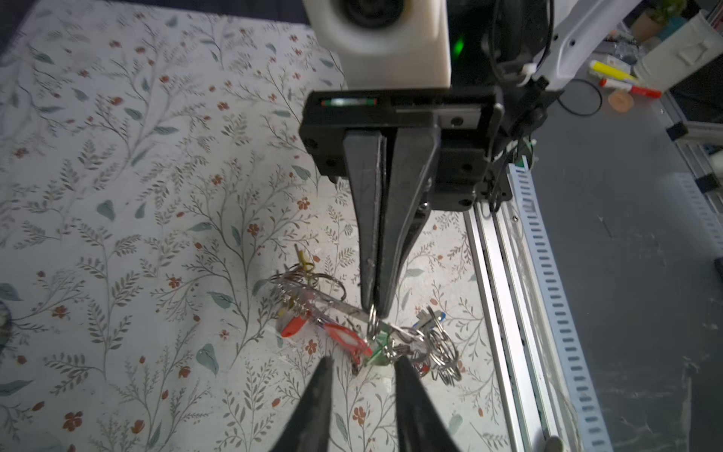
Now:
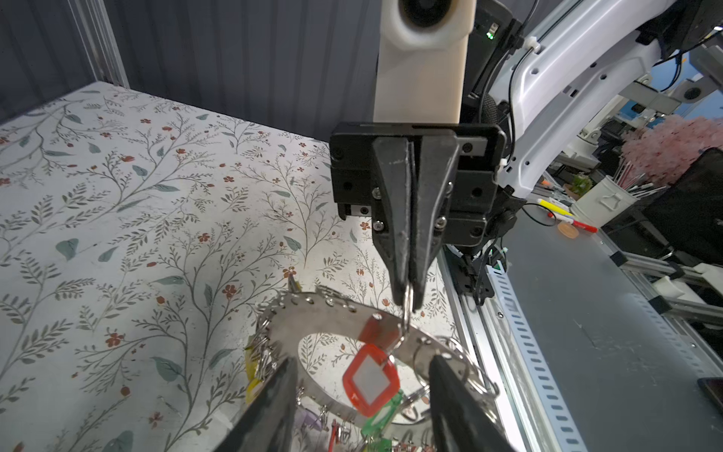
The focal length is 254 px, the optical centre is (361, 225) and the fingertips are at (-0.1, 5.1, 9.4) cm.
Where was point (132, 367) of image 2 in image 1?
[195, 301]
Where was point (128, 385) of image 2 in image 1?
[197, 314]
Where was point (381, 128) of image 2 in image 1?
[354, 109]
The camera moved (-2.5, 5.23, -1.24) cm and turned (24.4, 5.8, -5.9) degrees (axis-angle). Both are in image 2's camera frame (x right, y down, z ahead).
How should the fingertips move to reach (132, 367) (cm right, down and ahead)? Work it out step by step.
In image 1: (195, 301)
Lens distortion: small
With the camera's turn undone = (195, 301) rotated by (-24.4, -5.8, 5.9) degrees = (87, 433)
Shift in y = 433 - 367 = 66 px
Pixels from centre = 433 - 225 = 208 px
Depth = (focal length · move down - pixels from centre · move ahead) / shift = (254 · 5.23 - 208 · (-1.24)) / 66 = (1328.42 - (-257.92)) / 66 = 1586.34 / 66 = 24.0 cm
Right of the camera ≈ -21.7 cm
Down from the camera ≈ 12.4 cm
Offset = (right, down, depth) - fingertips = (-21.7, 12.4, 24.0) - (-0.1, 5.1, 9.4) = (-21.6, 7.3, 14.6) cm
Between the fingers? no
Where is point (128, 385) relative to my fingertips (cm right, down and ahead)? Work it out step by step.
In image 1: (197, 314)
Lens distortion: small
With the camera's turn undone = (197, 314) rotated by (-24.4, -5.8, 5.9) degrees = (80, 456)
Shift in y = 456 - 385 = 71 px
Pixels from centre = 456 - 225 = 231 px
Depth = (focal length · move down - pixels from centre · move ahead) / shift = (254 · 5.23 - 231 · (-1.24)) / 71 = (1328.42 - (-286.44)) / 71 = 1614.86 / 71 = 22.7 cm
Right of the camera ≈ -20.9 cm
Down from the camera ≈ 13.3 cm
Offset = (right, down, depth) - fingertips = (-20.9, 13.3, 22.7) - (-0.1, 5.1, 9.4) = (-20.8, 8.2, 13.3) cm
Between the fingers? no
